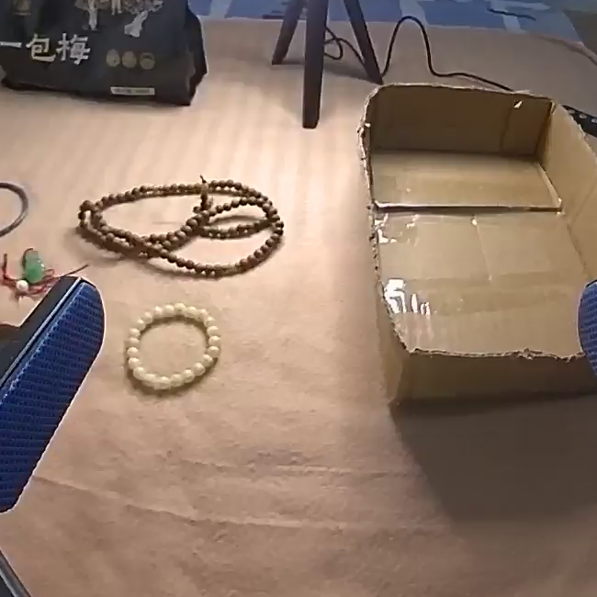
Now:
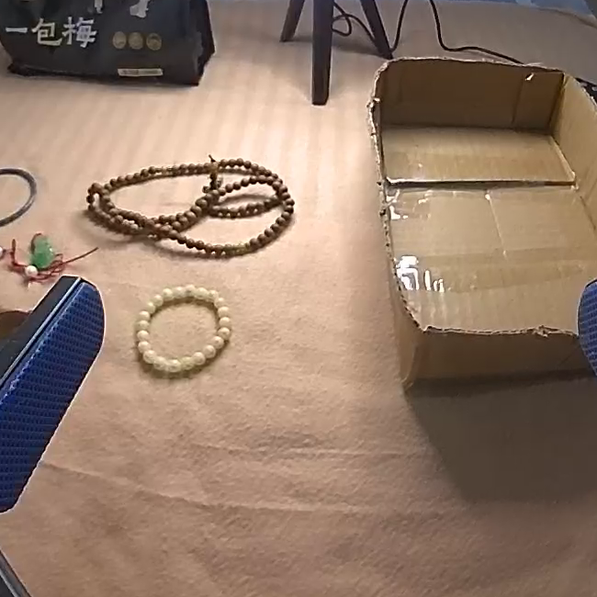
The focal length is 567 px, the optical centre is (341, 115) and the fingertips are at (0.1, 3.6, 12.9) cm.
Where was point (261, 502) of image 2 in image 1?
[249, 518]
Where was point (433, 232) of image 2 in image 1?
[421, 256]
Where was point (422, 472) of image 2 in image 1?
[408, 490]
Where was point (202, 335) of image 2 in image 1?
[192, 353]
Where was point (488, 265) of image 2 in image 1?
[474, 289]
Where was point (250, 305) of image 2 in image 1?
[239, 324]
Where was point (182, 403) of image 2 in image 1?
[171, 419]
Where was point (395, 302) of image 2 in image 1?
[382, 325]
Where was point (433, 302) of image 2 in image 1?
[420, 325]
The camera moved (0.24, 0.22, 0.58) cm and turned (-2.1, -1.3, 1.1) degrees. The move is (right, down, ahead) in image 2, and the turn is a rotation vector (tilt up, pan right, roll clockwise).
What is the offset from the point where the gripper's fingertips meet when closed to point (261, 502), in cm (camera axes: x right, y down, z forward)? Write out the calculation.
Match in image 1: (249, 518)
Lens distortion: too large to triangulate
Depth ≈ 22.3 cm
Right of the camera ≈ -3.8 cm
Down from the camera ≈ 18.5 cm
From the fingertips = (right, down, depth) - fingertips = (-3.8, 18.5, 22.3) - (0.1, 3.6, 12.9) = (-3.9, 14.9, 9.4) cm
Is that point where the fingertips would close? no
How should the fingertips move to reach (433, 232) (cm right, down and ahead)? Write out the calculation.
Match in image 1: (421, 256)
Lens distortion: small
Without the rotation = (421, 256) rotated by (2.1, 1.3, -1.1) degrees = (436, 233)
Parallax in x = 436 - 433 = 3 px, too small to triangulate
Depth ≈ 37.6 cm
Right of the camera ≈ 6.3 cm
Down from the camera ≈ 8.0 cm
From the fingertips = (right, down, depth) - fingertips = (6.3, 8.0, 37.6) - (0.1, 3.6, 12.9) = (6.2, 4.4, 24.7) cm
Is that point where the fingertips would close? no
